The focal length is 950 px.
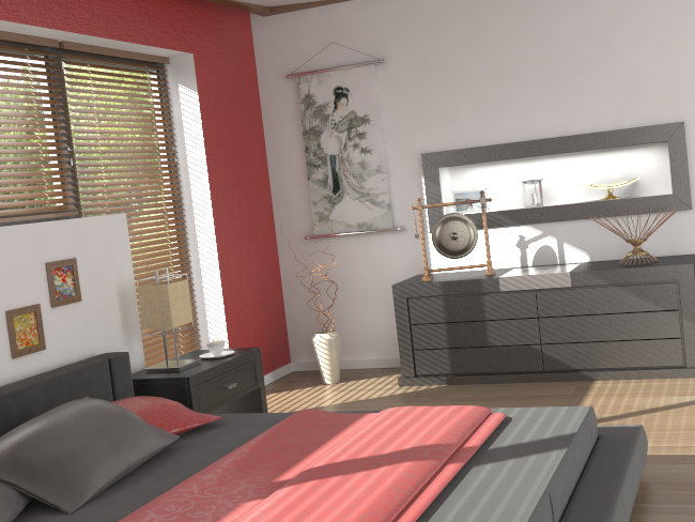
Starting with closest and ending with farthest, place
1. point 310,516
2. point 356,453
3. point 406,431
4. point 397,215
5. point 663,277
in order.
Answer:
1. point 310,516
2. point 356,453
3. point 406,431
4. point 663,277
5. point 397,215

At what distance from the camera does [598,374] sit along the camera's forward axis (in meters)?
5.18

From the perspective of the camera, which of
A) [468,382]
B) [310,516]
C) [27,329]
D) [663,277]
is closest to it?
[310,516]

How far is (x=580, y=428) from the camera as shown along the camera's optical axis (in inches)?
125

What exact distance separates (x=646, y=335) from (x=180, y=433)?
2.65 metres

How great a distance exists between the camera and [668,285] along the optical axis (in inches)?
197

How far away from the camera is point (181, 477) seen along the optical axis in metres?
3.17

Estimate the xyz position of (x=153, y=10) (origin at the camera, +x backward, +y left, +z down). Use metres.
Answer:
(-5.31, 1.08, -1.40)

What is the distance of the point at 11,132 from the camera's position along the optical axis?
4552 millimetres

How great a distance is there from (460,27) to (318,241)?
168 cm

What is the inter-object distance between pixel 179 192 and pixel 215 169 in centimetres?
26

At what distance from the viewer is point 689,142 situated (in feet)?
17.7

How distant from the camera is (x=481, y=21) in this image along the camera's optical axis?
5.79 metres

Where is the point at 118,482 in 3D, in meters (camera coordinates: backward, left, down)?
(-3.20, 0.76, 0.74)

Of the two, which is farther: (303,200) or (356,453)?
(303,200)

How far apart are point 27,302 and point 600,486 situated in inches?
98.0

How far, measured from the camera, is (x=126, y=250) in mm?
4754

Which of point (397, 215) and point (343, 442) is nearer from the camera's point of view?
point (343, 442)

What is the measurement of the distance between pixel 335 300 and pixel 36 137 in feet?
7.90

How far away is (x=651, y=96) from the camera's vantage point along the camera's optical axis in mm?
5456

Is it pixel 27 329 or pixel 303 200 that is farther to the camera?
pixel 303 200

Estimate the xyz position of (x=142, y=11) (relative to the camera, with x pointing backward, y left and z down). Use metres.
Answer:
(-5.21, 1.12, -1.37)

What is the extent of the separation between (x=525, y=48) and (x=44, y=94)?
2798 millimetres
